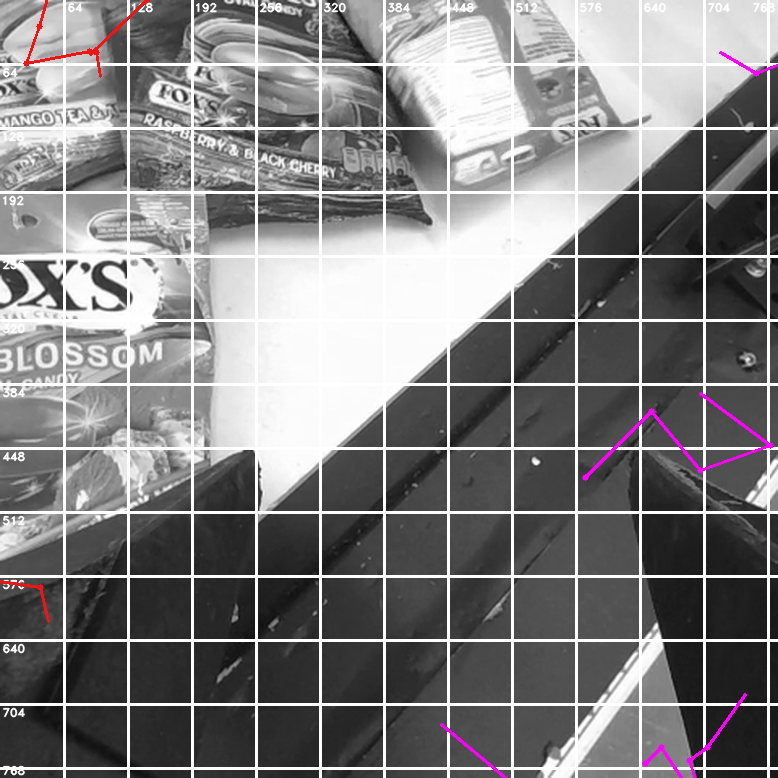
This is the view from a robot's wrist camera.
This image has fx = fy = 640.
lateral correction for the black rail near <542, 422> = 1.8 in to the right
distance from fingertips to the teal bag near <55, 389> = 6.4 in
